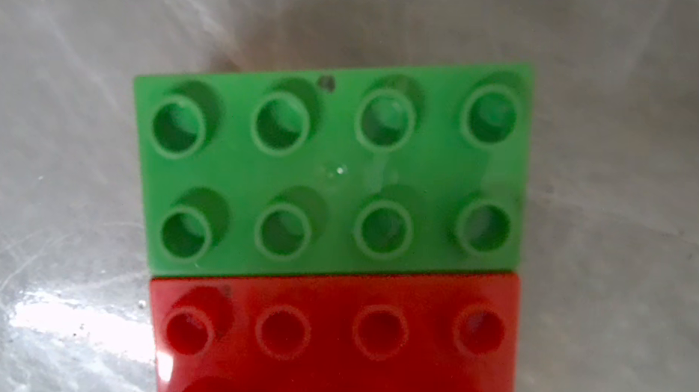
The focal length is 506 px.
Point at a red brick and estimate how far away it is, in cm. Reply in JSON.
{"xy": [337, 363], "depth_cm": 8.7}
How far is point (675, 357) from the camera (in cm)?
12.6
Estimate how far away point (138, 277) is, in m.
0.129
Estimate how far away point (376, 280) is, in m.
0.084
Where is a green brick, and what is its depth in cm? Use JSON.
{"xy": [332, 170], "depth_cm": 8.2}
